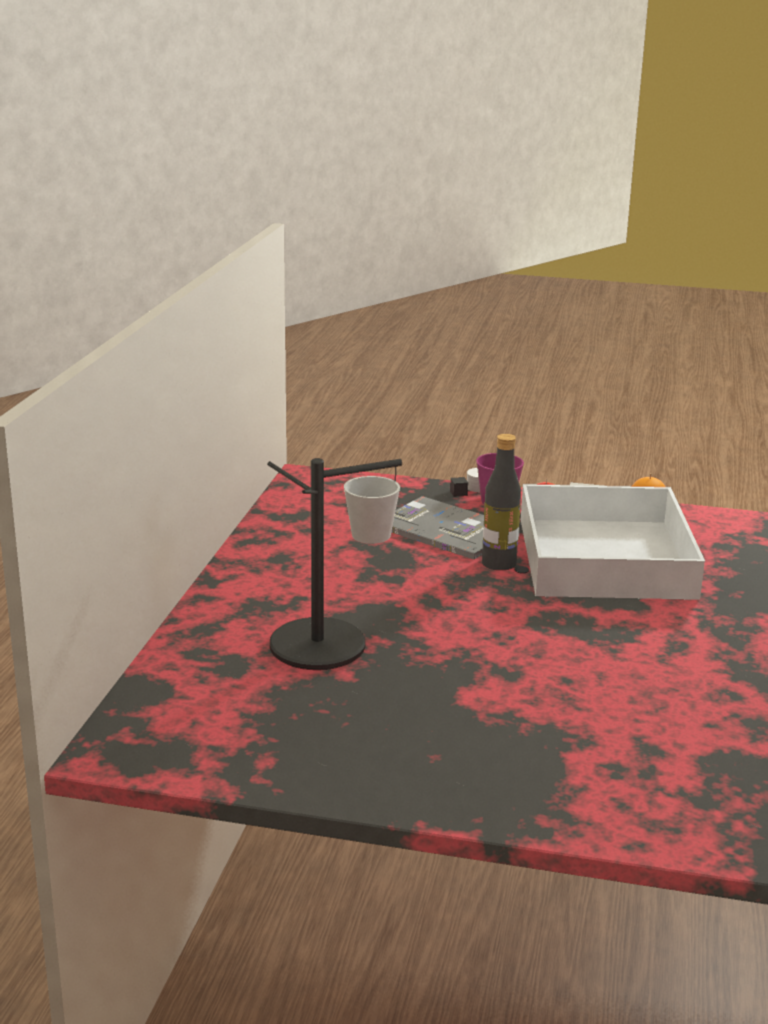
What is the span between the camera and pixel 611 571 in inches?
86.75

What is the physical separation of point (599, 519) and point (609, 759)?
2.522ft

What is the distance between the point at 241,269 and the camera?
7.627 ft

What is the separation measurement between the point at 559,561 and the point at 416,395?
3005 millimetres

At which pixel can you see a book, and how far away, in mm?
(441, 526), 2437 mm

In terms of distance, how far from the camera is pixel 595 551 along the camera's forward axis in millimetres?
2375

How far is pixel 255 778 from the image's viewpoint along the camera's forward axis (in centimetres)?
174.4

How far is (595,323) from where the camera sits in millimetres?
6101

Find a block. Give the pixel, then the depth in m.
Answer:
(459, 486), 2.586 m

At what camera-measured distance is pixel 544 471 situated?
447.7 centimetres

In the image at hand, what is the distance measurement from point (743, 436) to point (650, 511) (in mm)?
2471

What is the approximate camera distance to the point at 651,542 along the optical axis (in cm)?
241.4

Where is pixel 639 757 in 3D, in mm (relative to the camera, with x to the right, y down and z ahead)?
(339, 326, 1803)

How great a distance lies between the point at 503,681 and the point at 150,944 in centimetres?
76.4

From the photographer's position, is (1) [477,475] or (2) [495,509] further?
(1) [477,475]

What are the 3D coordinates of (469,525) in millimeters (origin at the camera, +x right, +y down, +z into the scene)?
(154, 24, 2443)

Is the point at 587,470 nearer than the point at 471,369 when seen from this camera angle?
Yes

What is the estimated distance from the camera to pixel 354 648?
6.649 ft

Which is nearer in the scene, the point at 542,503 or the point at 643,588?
the point at 643,588
